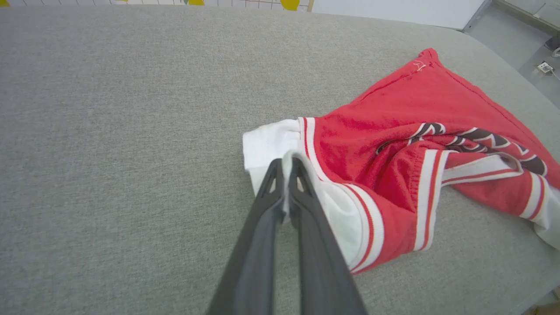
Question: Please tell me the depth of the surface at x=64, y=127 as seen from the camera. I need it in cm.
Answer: I'd say 16.3cm.

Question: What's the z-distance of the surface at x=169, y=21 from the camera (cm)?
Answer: Around 27.1cm.

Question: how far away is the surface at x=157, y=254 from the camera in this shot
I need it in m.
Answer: Approximately 0.134m.

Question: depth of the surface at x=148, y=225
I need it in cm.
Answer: The surface at x=148, y=225 sits about 14.0cm away.

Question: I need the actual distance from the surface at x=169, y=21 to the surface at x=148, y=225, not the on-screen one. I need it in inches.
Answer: Approximately 10.2in.

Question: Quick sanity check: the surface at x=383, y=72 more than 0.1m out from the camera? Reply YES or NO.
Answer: YES

